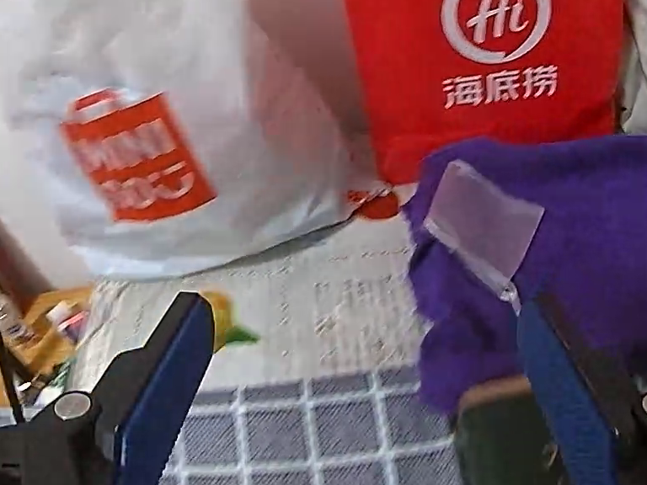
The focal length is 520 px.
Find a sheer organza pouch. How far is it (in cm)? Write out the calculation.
Position in the image: (480, 219)
Edges: (432, 201), (525, 255)
Span in pixels = sqrt((525 - 432)^2 + (255 - 201)^2) = 108 px
Real span: about 8.3 cm
Distance from the camera = focal length * real span / span in pixels = 520 * 8.3 / 108 = 40.0 cm
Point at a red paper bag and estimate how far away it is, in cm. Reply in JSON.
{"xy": [475, 3], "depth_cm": 37.0}
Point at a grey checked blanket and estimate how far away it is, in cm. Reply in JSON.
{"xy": [289, 467], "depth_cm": 26.8}
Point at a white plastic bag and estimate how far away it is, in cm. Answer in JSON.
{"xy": [138, 52], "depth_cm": 27.8}
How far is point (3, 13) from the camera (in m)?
0.240
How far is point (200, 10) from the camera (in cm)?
28.5
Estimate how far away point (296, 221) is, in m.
0.399
